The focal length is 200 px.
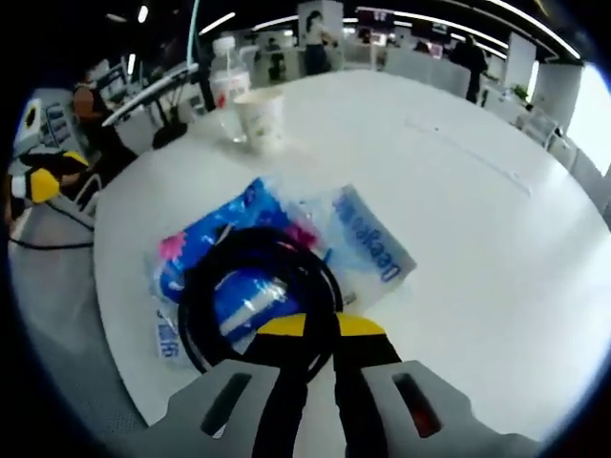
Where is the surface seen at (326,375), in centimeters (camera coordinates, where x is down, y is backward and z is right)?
(9.9, -10.5, 0.7)

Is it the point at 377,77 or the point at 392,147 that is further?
the point at 377,77

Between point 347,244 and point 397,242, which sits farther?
point 347,244

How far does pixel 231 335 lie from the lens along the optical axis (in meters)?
0.114

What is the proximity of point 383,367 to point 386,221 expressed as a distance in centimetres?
14.3

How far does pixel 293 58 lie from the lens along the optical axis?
111.41 inches

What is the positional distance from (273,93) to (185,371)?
323mm

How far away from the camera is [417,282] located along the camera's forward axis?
14.1cm

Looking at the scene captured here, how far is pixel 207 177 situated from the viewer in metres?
0.240

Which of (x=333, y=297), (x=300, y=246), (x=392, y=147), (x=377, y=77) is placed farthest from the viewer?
(x=377, y=77)

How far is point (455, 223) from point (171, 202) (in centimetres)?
33.7

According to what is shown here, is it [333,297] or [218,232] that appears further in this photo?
[218,232]

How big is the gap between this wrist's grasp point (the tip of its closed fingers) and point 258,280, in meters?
0.054

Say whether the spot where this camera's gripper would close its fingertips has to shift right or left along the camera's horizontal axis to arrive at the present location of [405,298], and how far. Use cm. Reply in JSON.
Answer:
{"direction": "right", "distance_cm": 5.7}

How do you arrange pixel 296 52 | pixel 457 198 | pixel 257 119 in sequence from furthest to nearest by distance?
pixel 296 52
pixel 257 119
pixel 457 198

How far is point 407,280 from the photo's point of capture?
14.4 centimetres

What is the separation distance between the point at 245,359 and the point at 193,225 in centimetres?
14.0

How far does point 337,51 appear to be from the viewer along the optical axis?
2.313 m

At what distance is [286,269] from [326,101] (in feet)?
1.351

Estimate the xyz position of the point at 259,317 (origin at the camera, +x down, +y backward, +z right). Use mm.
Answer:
(63, -123, -38)

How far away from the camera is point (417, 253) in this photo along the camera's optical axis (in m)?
0.158

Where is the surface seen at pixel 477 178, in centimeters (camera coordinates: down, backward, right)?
(-6.6, -22.2, 23.9)

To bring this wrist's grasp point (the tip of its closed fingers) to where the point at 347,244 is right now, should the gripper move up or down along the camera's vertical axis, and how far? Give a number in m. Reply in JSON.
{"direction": "up", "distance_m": 0.039}

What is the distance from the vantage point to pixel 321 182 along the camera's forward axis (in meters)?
0.219

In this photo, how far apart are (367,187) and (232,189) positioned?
15.2 cm

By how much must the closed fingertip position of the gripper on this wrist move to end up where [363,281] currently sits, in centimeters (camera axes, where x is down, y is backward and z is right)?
(-1.5, -0.6, 2.2)

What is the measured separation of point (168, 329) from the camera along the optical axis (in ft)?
0.362
